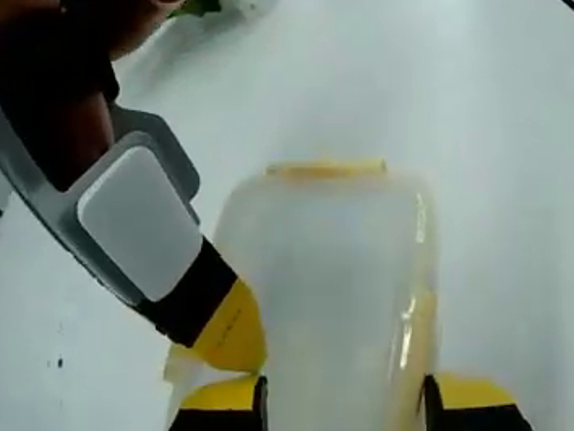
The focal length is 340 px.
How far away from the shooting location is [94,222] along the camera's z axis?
58 mm

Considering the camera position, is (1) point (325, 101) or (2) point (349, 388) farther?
(1) point (325, 101)

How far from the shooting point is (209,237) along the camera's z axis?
27.9 centimetres

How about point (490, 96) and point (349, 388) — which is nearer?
point (349, 388)

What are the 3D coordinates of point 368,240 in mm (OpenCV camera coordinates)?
(52, 16, 217)

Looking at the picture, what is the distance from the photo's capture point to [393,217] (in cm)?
21.7

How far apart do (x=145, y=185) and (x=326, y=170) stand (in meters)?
0.204

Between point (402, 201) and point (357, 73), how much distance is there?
0.150 meters

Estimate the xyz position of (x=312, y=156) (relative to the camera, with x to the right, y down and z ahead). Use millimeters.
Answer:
(19, -47, 272)

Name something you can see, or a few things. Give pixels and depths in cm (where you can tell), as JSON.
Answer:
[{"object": "white table", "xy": [547, 201], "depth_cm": 17.1}, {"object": "clear plastic container", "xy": [336, 268]}, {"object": "yellow latch", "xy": [325, 170], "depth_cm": 25.9}]

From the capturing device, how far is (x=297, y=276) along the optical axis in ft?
0.745

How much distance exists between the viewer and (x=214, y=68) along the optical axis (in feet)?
1.403

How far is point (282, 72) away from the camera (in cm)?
35.2

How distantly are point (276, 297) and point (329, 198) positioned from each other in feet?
0.260

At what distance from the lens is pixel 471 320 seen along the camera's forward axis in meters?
0.165

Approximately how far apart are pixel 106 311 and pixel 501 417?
13.16 inches

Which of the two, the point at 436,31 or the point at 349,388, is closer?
the point at 349,388

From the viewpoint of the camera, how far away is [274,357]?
207 mm
